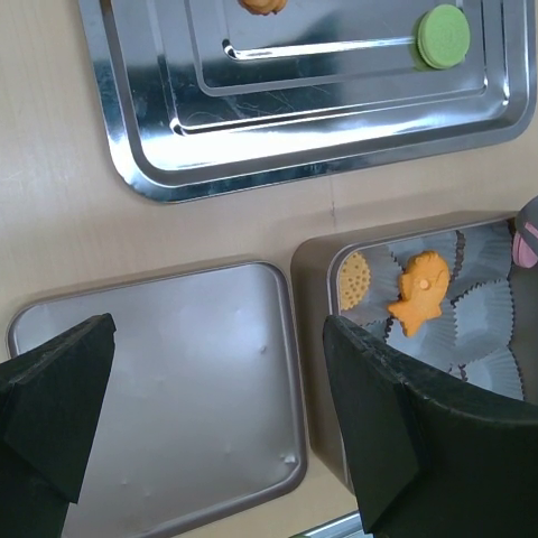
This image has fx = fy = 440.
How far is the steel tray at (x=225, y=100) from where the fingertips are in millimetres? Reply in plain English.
The gap is 192 mm.

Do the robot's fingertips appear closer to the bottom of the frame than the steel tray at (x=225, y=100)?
Yes.

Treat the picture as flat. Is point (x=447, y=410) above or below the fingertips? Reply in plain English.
Point (x=447, y=410) appears below the fingertips in the picture.

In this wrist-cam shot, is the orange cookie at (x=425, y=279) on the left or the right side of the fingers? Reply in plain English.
I'm going with right.

